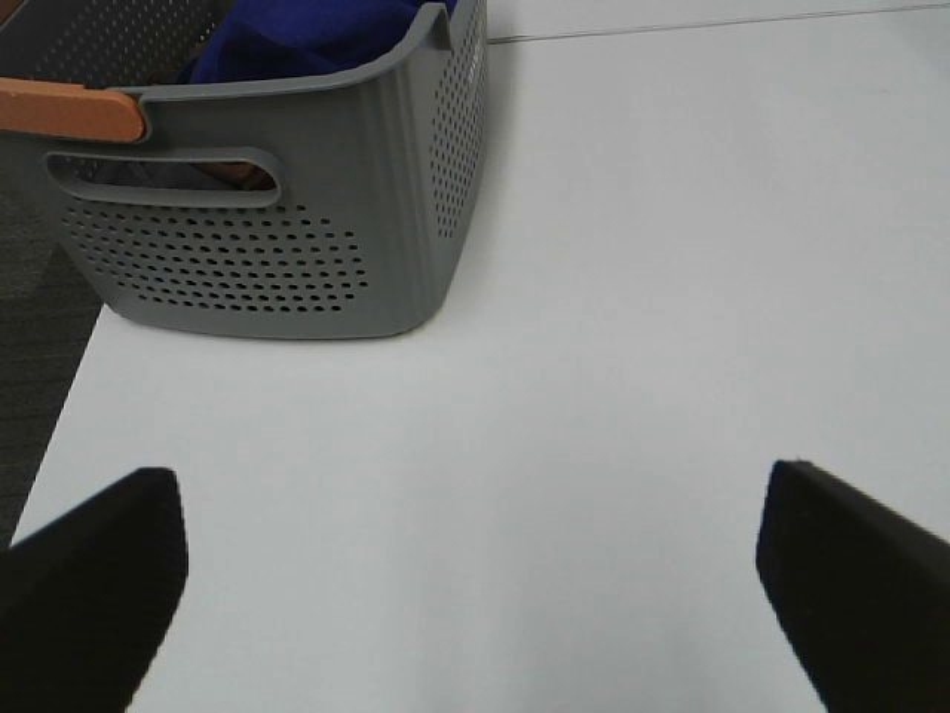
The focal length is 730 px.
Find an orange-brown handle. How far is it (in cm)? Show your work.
Pixel: (67, 112)
Endpoints: (70, 137), (75, 85)
Apparent size = √((75 − 70)² + (137 − 85)²) = 52 px
True size ≈ 2.4 cm
Distance from the camera = focal length × true size / apparent size = 730 × 2.4 / 52 = 33.7 cm
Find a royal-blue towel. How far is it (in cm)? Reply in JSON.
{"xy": [305, 33], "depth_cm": 52.3}
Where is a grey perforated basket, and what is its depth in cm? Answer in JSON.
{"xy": [297, 223], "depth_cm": 37.9}
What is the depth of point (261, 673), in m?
0.337
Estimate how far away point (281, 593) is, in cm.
36.1
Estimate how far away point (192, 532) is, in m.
0.385
